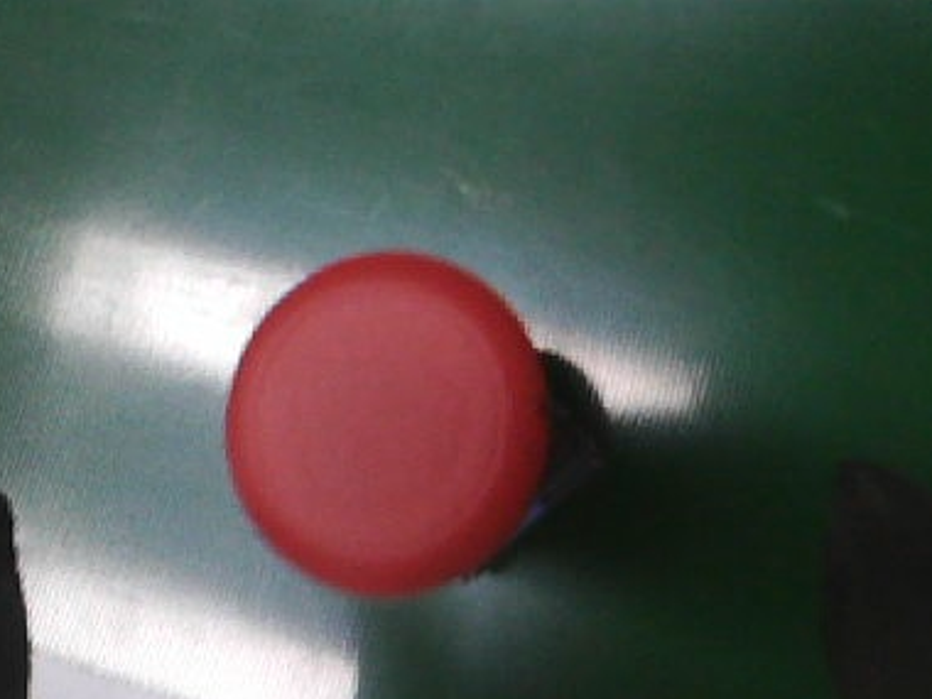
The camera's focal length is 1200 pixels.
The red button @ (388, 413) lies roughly 1.9cm from the fingertips.
